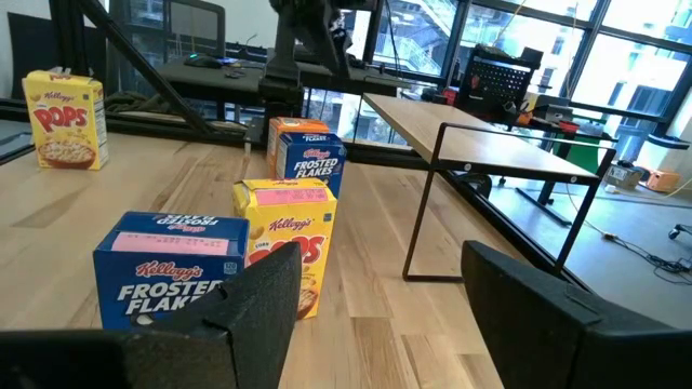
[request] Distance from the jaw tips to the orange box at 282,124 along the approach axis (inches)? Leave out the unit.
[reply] 13.7
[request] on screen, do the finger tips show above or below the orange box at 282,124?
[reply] Below.
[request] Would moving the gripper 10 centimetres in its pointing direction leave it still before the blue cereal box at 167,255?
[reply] No.
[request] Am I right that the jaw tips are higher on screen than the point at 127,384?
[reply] Yes.
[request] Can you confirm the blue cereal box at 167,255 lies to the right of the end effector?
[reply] No.
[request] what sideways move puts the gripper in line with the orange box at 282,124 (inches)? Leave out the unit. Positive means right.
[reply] -3.9
